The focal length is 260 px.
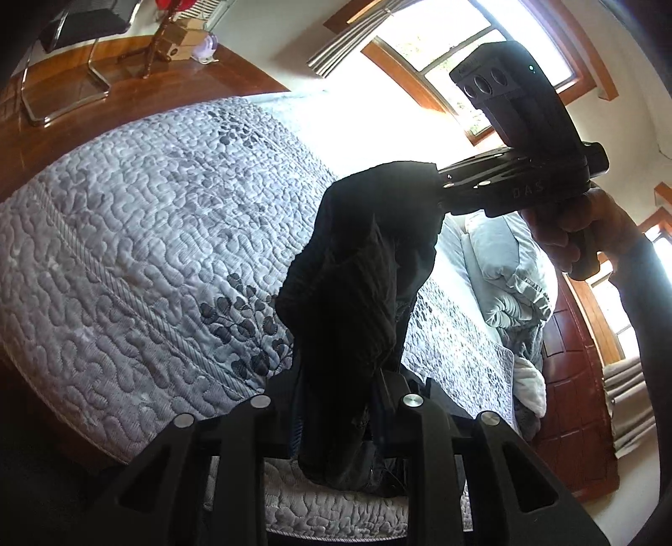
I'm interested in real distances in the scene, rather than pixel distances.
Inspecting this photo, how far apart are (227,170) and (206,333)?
286 mm

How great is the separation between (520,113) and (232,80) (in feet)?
7.397

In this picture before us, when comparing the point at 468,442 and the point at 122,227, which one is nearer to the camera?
the point at 468,442

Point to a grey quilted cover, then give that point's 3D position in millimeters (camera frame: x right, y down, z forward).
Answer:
(139, 235), at (-222, -56, 226)

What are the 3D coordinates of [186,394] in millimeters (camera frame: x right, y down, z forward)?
(-146, 107, 206)

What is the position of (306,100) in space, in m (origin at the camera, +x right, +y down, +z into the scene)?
(-0.118, -0.763, 0.860)

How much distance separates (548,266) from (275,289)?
52.93 inches

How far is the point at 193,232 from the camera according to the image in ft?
0.933

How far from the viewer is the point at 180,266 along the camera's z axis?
254 millimetres

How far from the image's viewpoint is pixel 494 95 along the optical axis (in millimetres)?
116

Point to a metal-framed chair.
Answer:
(82, 28)

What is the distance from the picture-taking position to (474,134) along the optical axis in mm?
1647

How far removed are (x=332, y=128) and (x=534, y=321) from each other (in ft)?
4.612

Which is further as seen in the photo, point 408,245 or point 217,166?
point 217,166

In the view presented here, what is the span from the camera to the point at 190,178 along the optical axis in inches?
12.41

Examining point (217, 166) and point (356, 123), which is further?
point (356, 123)

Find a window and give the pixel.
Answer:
[453, 55]

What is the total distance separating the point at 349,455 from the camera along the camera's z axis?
0.106m

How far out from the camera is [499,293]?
108.2cm

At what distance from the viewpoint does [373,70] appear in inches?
56.29

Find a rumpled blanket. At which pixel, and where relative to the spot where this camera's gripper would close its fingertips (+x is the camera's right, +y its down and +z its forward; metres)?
(513, 273), offset (0.843, -0.089, 0.880)

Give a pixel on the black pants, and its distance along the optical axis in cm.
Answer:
(356,285), 9.7 cm
